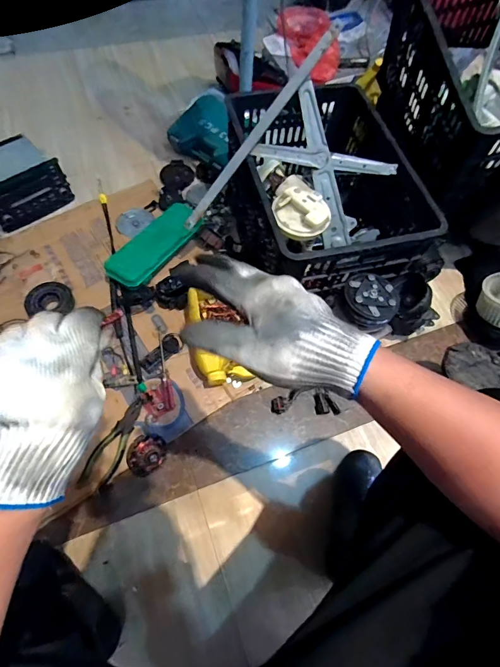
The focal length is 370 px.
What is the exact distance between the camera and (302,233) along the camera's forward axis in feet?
2.408

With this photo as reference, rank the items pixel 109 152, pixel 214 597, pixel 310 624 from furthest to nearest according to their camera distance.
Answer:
pixel 109 152 > pixel 214 597 > pixel 310 624

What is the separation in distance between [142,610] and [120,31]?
1.847 metres

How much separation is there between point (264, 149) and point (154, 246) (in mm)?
343

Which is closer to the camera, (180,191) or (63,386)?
(63,386)

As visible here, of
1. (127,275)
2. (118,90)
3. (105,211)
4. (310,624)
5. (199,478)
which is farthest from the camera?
(118,90)

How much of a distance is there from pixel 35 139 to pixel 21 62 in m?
0.466

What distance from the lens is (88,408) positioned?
0.257 meters

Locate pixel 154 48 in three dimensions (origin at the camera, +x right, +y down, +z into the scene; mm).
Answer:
(-375, -1117, 1432)

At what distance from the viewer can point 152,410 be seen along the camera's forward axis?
0.784 m

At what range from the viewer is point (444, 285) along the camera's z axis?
101.2 cm

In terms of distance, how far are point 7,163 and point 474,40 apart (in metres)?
1.238

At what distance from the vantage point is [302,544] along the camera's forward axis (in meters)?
0.696

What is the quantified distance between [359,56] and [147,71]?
2.490 ft

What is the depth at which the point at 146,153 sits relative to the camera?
115.0 cm

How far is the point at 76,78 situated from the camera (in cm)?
131.6

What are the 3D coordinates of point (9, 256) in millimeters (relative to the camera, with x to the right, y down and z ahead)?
(-626, -201, 950)

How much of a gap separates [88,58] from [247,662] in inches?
73.35

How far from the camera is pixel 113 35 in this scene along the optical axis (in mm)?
1412

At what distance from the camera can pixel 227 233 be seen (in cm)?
101.6

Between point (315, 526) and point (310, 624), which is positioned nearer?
point (310, 624)

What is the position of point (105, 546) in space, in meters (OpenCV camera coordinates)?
(-0.267, 0.394, 0.676)

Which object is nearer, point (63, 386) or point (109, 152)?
point (63, 386)
